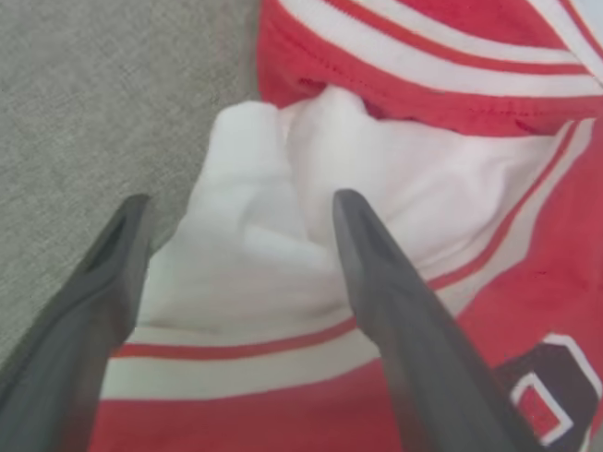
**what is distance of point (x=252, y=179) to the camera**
approximately 0.100 metres

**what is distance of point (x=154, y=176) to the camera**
approximately 0.145 metres

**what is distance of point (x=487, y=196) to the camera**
approximately 0.132 metres

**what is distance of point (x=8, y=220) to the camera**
approximately 0.139 metres

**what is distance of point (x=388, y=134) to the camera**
approximately 0.127 metres

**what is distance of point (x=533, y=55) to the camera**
approximately 0.135 metres

